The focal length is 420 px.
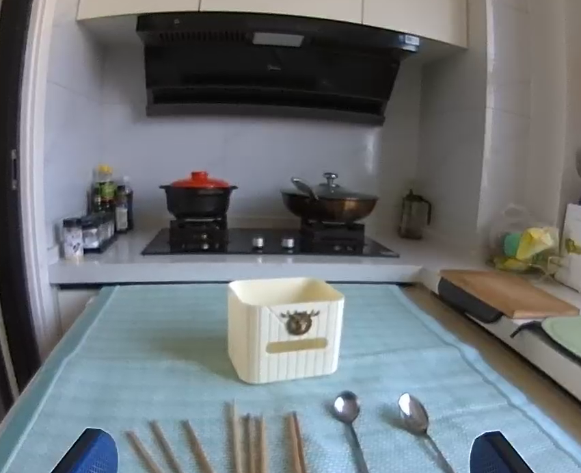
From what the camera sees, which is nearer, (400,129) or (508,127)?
(508,127)

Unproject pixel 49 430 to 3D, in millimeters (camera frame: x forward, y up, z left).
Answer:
(432, -233, 311)

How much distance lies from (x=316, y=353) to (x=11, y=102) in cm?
91.1

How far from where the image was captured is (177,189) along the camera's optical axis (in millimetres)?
1260

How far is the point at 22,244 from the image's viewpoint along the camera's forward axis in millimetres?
900

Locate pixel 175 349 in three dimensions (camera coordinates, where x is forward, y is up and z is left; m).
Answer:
(0.693, -0.190, 0.200)

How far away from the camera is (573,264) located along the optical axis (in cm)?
103.5

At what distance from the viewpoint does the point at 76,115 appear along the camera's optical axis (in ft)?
3.904

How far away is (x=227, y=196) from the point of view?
4.365 feet

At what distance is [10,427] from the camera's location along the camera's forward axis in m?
0.421

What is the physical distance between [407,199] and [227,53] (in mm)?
851

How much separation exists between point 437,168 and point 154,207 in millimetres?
1080

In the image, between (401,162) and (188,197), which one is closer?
(188,197)

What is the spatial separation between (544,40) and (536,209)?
57.6 centimetres

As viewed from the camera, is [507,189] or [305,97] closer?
[507,189]

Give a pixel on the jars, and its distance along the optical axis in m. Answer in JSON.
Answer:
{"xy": [89, 231], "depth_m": 1.112}

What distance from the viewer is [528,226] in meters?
1.164

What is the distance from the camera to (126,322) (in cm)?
79.3
